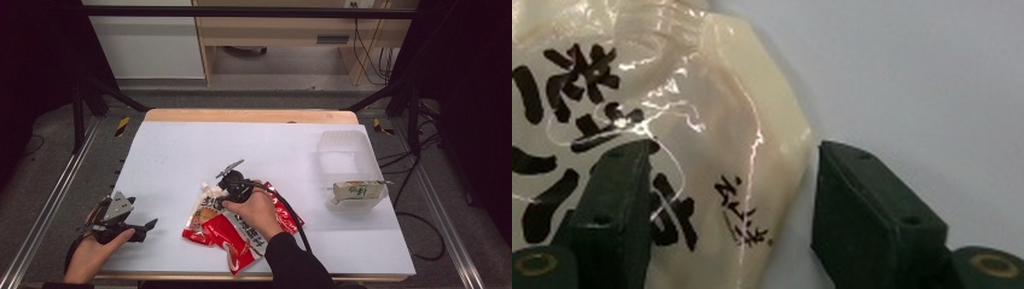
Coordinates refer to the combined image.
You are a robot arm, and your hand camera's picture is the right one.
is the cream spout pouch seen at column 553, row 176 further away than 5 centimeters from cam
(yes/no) Yes.
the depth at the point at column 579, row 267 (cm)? Roughly 6.6 centimeters.
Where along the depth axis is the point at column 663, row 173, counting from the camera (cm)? Roughly 10.9 centimeters.
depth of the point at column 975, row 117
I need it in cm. Roughly 12.5 centimeters.
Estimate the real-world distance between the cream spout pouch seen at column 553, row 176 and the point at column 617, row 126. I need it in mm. Roughly 18 millimeters.
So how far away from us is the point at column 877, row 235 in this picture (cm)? Roughly 7.3 centimeters.
